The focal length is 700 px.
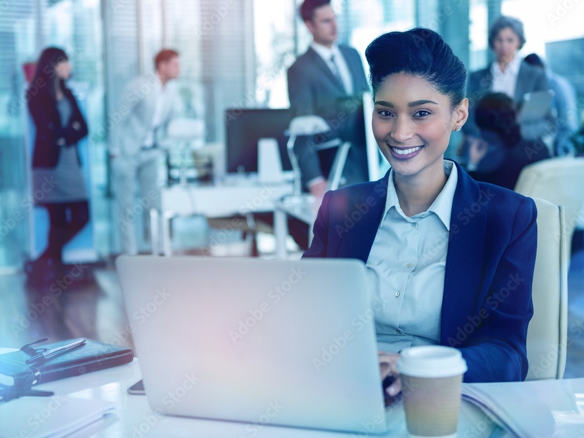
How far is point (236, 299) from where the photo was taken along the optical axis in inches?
32.8

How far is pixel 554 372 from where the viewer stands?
4.35 feet

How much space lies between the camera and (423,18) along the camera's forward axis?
24.7 feet

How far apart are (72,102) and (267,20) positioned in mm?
2891

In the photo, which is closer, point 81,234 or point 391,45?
point 391,45

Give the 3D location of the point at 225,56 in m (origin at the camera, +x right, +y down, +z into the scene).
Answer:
(-0.70, -1.72, 7.45)

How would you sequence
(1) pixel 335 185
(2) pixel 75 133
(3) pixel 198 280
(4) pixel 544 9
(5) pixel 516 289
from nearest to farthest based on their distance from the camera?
(3) pixel 198 280 → (5) pixel 516 289 → (1) pixel 335 185 → (2) pixel 75 133 → (4) pixel 544 9

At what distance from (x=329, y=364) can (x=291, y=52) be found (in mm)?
7085

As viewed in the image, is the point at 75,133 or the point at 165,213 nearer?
the point at 165,213

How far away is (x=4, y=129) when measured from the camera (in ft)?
20.9

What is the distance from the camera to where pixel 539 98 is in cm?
421

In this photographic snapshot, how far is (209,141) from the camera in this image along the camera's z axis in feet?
24.2

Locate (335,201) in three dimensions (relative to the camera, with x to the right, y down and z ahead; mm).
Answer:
(93, -38, 1500)

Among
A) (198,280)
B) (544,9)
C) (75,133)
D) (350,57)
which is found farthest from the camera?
(544,9)

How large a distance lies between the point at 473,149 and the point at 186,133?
2.07 metres

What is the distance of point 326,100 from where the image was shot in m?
3.56

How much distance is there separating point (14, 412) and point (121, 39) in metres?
6.37

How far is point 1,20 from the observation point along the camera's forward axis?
6.28 m

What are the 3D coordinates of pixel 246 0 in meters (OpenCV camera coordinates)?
(-0.48, -2.31, 7.45)

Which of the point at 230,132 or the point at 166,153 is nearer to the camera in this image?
the point at 230,132

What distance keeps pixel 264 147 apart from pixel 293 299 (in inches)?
140

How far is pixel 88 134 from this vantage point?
5.66 metres

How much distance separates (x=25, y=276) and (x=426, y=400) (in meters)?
5.63
